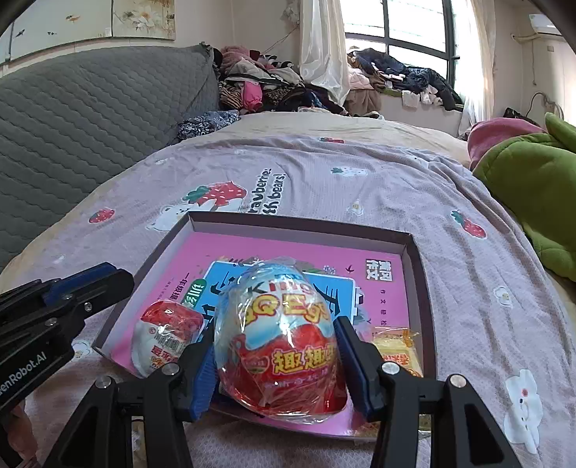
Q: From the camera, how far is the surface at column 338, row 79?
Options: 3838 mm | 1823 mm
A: 1823 mm
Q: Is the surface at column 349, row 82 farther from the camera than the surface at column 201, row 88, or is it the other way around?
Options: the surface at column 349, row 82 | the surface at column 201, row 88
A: the surface at column 349, row 82
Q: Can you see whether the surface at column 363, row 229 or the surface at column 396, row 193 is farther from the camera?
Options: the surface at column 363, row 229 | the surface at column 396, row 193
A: the surface at column 396, row 193
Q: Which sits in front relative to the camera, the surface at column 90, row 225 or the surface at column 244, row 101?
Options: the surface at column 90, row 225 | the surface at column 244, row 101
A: the surface at column 90, row 225
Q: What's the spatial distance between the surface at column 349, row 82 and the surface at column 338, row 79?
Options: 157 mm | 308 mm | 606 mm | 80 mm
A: 157 mm
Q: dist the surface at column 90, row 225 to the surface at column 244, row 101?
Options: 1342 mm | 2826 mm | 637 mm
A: 1342 mm
